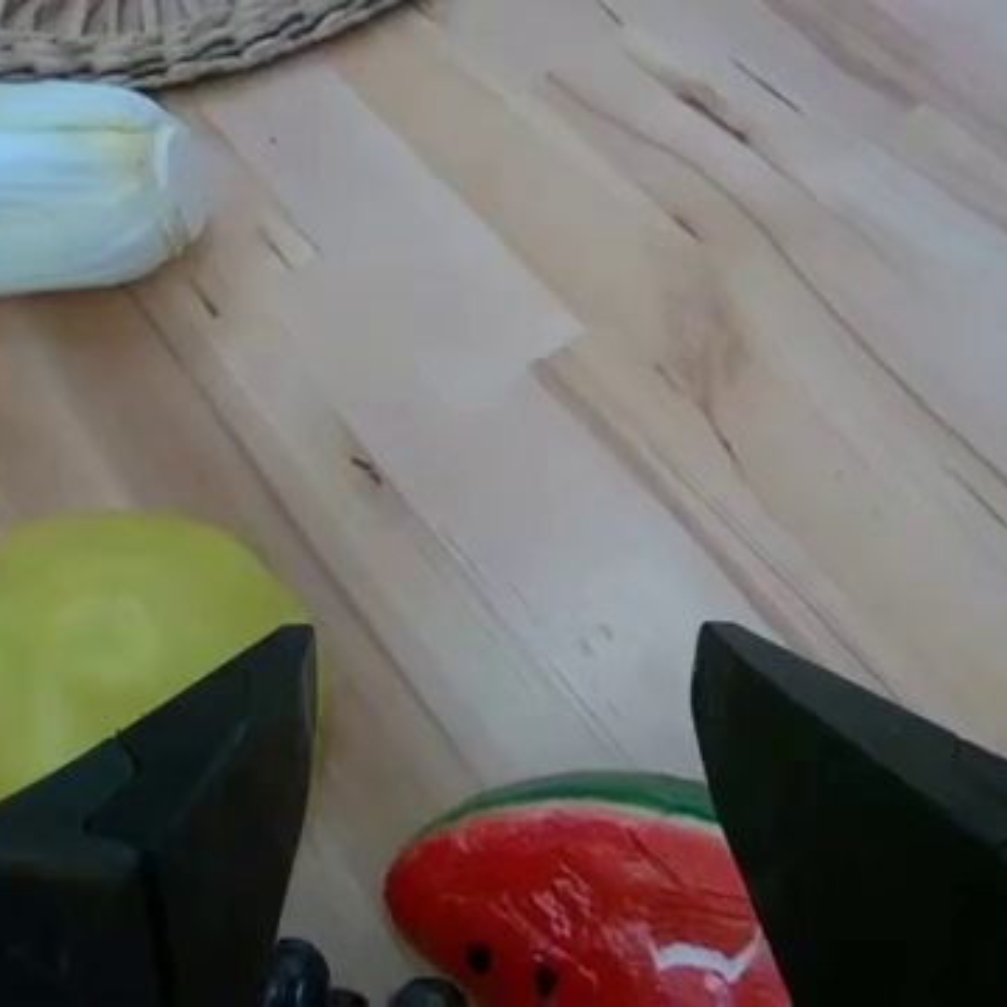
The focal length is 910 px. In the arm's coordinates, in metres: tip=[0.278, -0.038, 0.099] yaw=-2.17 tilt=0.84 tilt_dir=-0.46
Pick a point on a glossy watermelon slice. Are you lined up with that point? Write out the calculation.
Glossy watermelon slice: at (569, 896)
Where the gripper would land, going straight down: (545, 779)
Error right in the image: about 0.003 m
Error up in the image: about -0.021 m
Image right, in the arm's axes = (cos(yaw), sin(yaw)) = (cos(-2.17), sin(-2.17)) = (-0.564, -0.826)
Image up, in the arm's axes = (-sin(yaw), cos(yaw)) = (0.826, -0.564)
Move = error right * image right + error up * image up = 0.003 * (-0.564, -0.826) + (-0.021) * (0.826, -0.564) = (-0.019, 0.009) m
Goal = tip + move = (0.278, -0.038) + (-0.019, 0.009) = (0.259, -0.029) m
Distance to move = sqrt((-0.019)^2 + 0.009^2) = 0.021 m
Lined up (within 0.02 m)? 0.021 >= 0.02, so no
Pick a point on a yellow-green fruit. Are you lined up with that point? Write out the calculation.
Yellow-green fruit: at (90, 644)
Where the gripper would land, going straight down: (545, 779)
Error right in the image: about -0.075 m
Error up in the image: about 0.018 m
Image right, in the arm's axes = (cos(yaw), sin(yaw)) = (cos(-2.17), sin(-2.17)) = (-0.564, -0.826)
Image up, in the arm's axes = (-sin(yaw), cos(yaw)) = (0.826, -0.564)
Move = error right * image right + error up * image up = -0.075 * (-0.564, -0.826) + 0.018 * (0.826, -0.564) = (0.057, 0.052) m
Goal = tip + move = (0.278, -0.038) + (0.057, 0.052) = (0.335, 0.014) m
Distance to move = sqrt(0.057^2 + 0.052^2) = 0.077 m
Lined up (within 0.02 m)? 0.077 >= 0.02, so no
